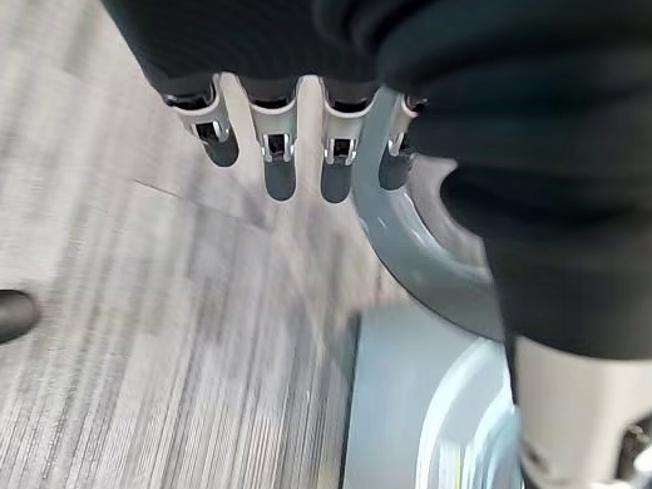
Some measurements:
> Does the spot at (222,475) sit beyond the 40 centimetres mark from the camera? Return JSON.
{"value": true}
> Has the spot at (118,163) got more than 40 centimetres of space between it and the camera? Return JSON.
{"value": true}
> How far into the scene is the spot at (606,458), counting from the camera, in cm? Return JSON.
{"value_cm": 7.3}
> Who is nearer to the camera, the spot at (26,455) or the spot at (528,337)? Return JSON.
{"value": "spot at (528,337)"}
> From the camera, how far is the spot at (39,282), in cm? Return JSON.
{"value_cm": 49.1}
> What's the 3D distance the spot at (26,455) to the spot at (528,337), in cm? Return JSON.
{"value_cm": 59.7}
